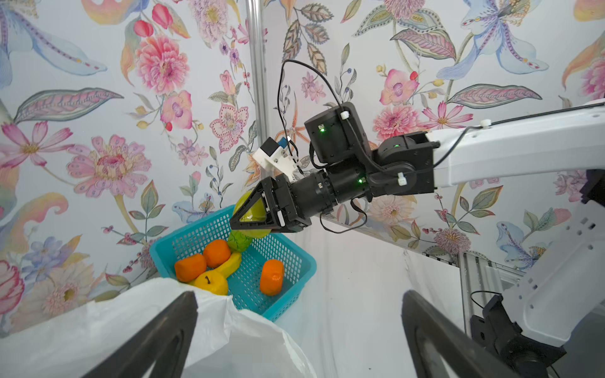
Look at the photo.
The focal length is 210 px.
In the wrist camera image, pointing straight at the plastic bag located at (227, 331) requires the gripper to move down.
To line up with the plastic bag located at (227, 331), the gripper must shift left.
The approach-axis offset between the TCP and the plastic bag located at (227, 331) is 0.080 m.
